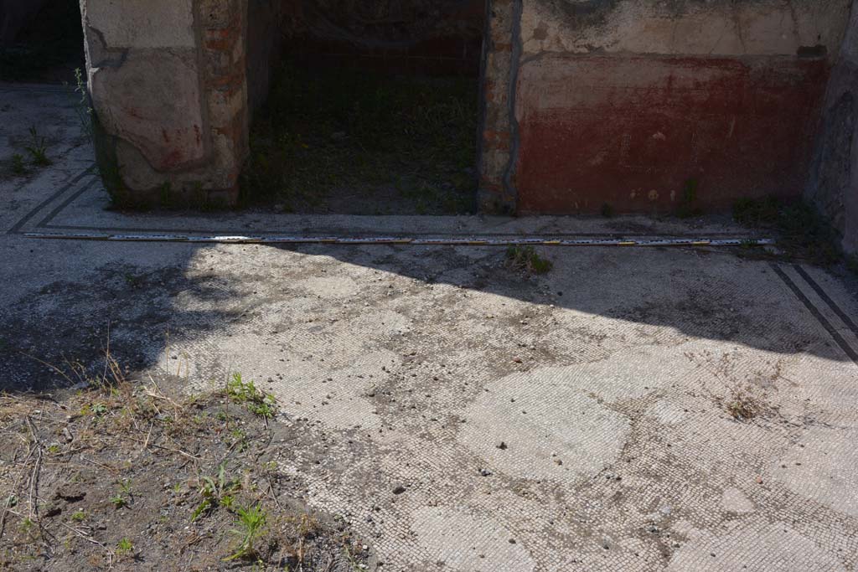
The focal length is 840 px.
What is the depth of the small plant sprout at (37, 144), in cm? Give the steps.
Edges: (31, 125), (41, 167)
Actual span ≈ 27.8 cm
Span in pixels = √((41 - 31)² + (167 - 125)²) = 43 px
Distance = focal length × actual span / span in pixels = 840 × 27.8 / 43 = 543.1 cm
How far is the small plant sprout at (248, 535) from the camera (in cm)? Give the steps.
Edges: (254, 504), (241, 558)
Actual span ≈ 16.0 cm
Span in pixels = √((254 - 241)² + (558 - 504)²) = 56 px
Distance = focal length × actual span / span in pixels = 840 × 16.0 / 56 = 240.0 cm
